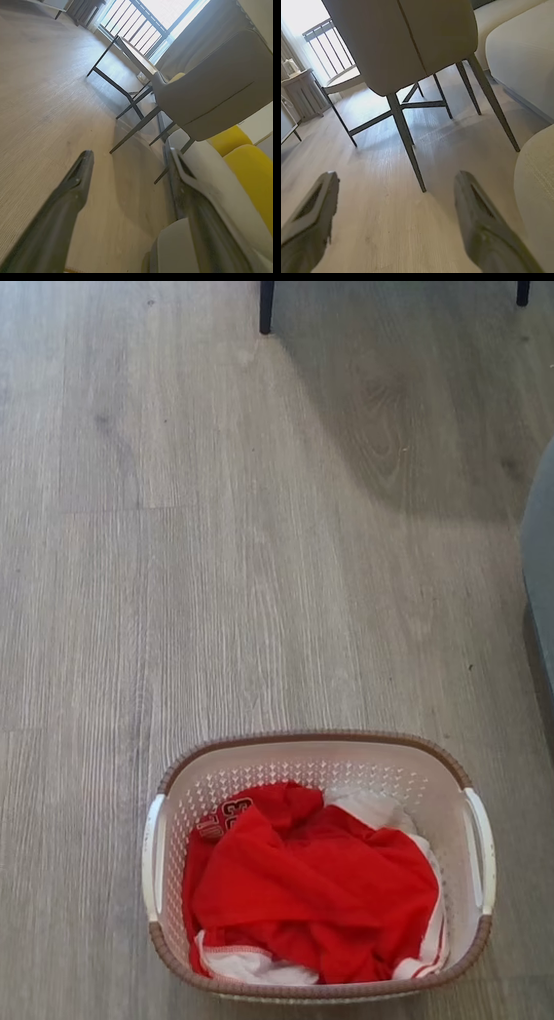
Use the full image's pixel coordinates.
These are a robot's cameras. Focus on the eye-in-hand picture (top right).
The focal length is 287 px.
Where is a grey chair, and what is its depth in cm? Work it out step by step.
Location: (394, 6)
Edge pixels: (354, 60), (472, 9)
Apparent size = √((472 − 354)² + (60 − 9)²) = 129 px
Physical size ≈ 41.3 cm
Distance from the camera = focal length × physical size / apparent size = 287 × 41.3 / 129 = 91.9 cm
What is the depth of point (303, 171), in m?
2.102
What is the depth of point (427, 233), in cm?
93.8
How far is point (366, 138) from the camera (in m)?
2.090
